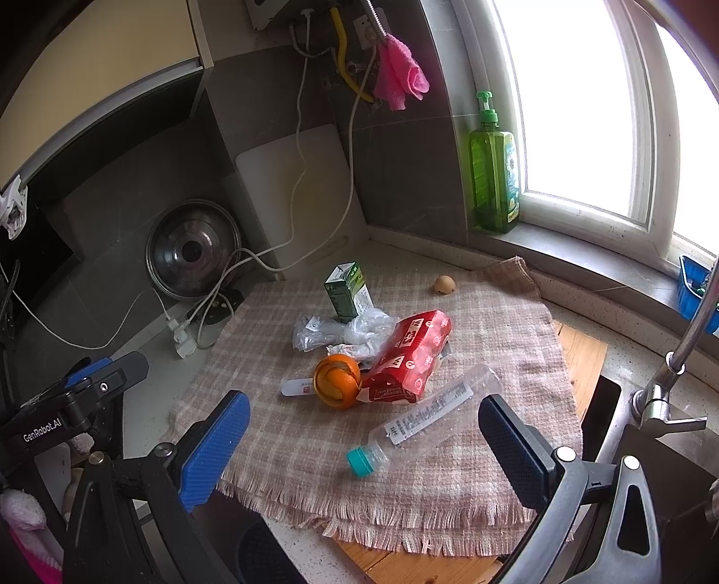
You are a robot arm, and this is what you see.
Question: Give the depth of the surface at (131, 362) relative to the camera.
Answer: Its depth is about 12.2cm.

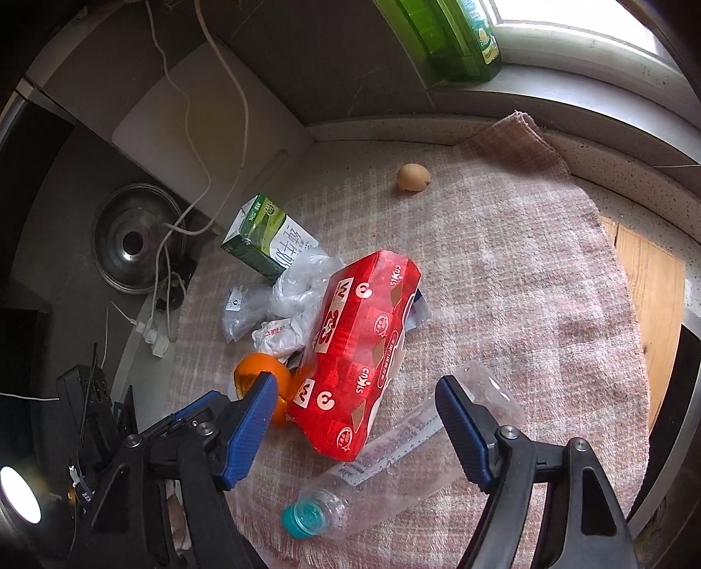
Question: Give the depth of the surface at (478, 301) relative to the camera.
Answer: Its depth is about 19.5cm.

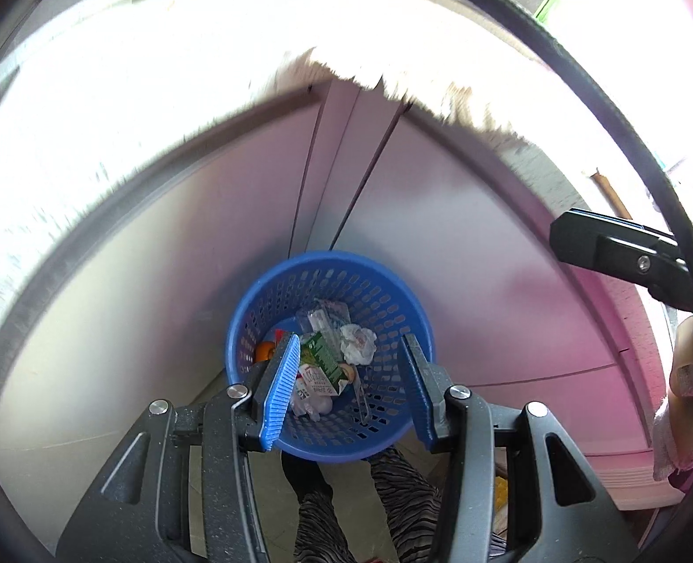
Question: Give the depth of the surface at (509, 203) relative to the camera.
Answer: Its depth is about 19.5cm.

